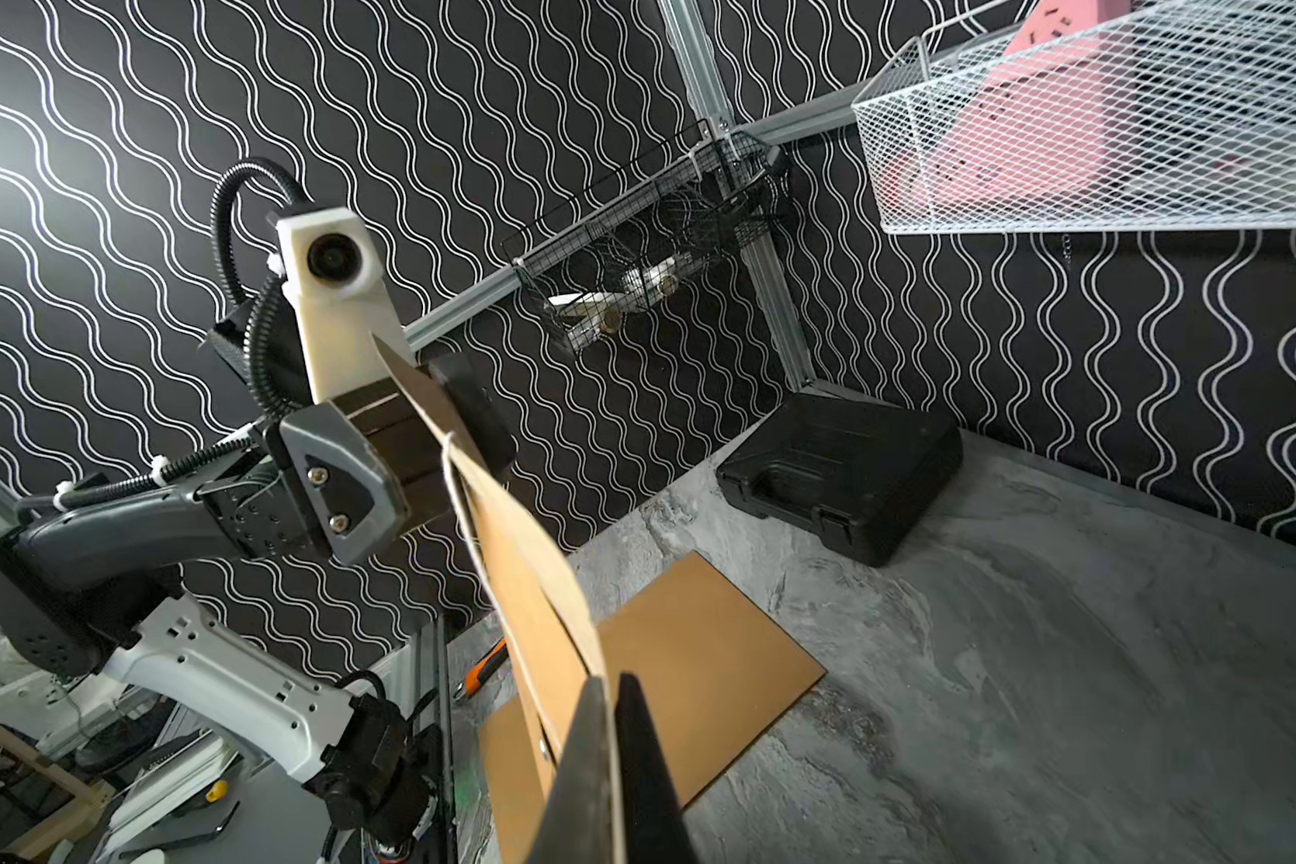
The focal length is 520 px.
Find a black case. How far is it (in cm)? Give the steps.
Pixel: (843, 467)
Opposite edges: (758, 426), (930, 501)
Apparent size = √((930 - 758)² + (501 - 426)²) = 188 px
True size ≈ 22.9 cm
Depth = focal length · true size / apparent size = 520 · 22.9 / 188 = 63.3 cm
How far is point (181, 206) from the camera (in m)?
0.603
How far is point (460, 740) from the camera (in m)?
0.633
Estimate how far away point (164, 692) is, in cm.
44.0
